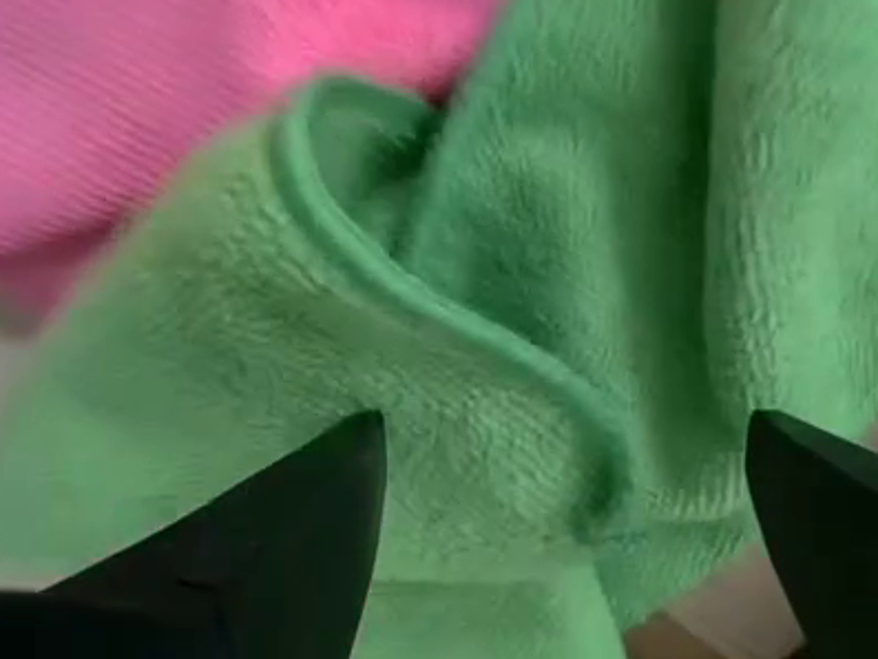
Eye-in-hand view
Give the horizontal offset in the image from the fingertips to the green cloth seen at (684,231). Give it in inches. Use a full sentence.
To be in line with the green cloth, the fingertips should slide 1.0 inches right.
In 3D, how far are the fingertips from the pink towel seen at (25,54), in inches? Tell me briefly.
The pink towel sits 4.6 inches from the gripper's fingertips.
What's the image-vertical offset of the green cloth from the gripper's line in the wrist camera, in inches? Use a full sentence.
The vertical component of the green cloth's offset from the gripper axis, in the wrist image, is 0.9 inches up.
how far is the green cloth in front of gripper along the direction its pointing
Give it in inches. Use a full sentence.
The green cloth lies ahead of the gripper tips, along the gripper axis, by 1.7 inches.
